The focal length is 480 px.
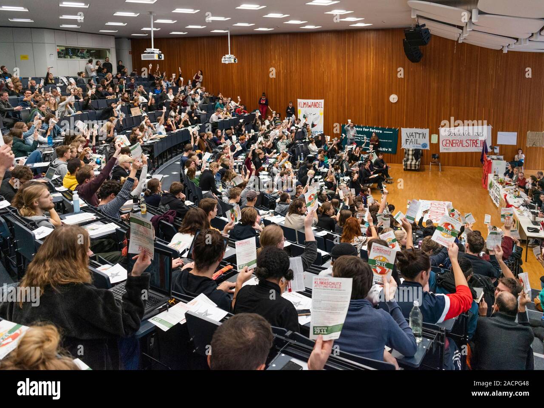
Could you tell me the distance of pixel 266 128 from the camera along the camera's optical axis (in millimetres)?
18282

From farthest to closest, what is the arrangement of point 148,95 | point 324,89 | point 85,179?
1. point 324,89
2. point 148,95
3. point 85,179

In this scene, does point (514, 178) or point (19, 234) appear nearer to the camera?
point (19, 234)

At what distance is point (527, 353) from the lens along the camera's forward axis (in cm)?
385

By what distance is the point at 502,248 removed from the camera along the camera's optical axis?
309 inches

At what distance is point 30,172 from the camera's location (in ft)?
20.6

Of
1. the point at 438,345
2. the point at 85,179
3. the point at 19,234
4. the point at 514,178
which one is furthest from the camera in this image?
the point at 514,178

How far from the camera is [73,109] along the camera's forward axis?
13724 mm

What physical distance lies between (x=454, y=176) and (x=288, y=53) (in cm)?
980

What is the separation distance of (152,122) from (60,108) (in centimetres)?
360

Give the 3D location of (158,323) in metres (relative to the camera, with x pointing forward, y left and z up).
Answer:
(3.21, 0.77, -0.80)

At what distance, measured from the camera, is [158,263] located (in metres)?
3.57

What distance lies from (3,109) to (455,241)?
1136cm

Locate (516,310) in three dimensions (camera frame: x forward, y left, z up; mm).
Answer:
(3974, -2041, -887)

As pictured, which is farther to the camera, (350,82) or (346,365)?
(350,82)

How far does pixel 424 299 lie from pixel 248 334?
7.03 ft

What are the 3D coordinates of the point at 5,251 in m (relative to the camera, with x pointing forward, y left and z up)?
(5.70, 3.18, -0.57)

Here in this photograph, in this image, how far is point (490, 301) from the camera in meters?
5.20

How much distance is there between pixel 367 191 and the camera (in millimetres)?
13213

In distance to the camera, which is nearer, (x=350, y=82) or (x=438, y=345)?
(x=438, y=345)

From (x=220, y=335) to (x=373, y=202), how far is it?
8.36 meters

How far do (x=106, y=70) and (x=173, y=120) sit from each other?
7959mm

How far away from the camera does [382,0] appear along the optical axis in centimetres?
1306
